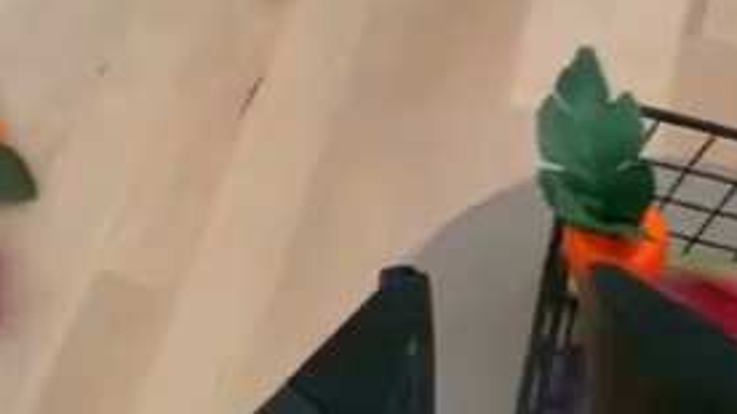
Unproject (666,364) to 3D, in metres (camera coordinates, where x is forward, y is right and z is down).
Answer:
(0.077, 0.027, 0.014)

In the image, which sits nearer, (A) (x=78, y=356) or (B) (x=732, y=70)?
(A) (x=78, y=356)

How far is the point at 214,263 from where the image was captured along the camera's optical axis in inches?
18.77

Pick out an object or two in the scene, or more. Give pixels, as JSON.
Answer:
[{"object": "carrot", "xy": [602, 241]}]

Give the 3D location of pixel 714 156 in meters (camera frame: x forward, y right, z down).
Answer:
(0.500, 0.204, -0.030)

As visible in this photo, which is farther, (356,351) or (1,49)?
(1,49)

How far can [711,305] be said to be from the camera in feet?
1.31

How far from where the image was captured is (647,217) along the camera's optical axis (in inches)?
13.00

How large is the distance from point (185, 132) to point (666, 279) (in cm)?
27.6

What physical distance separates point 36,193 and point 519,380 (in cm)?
28.2

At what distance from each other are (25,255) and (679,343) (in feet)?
1.48

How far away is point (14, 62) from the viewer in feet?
1.71

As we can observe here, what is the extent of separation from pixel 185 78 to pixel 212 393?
18.5 centimetres

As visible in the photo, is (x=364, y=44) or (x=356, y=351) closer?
(x=356, y=351)

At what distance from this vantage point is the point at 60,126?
1.660 ft

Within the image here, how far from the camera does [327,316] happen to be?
0.47m

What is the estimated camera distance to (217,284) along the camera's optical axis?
473 mm

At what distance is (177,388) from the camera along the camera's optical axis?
453mm
